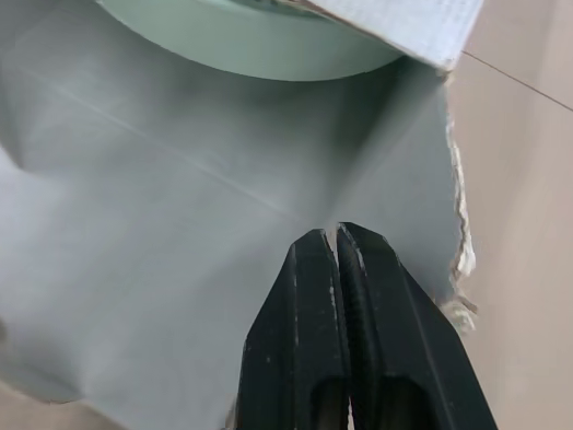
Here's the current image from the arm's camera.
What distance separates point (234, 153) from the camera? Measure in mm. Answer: 183
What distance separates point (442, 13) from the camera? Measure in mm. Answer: 86
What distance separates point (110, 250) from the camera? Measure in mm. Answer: 159
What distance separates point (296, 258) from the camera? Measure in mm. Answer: 76
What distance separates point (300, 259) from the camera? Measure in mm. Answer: 76
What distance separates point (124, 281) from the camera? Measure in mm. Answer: 154
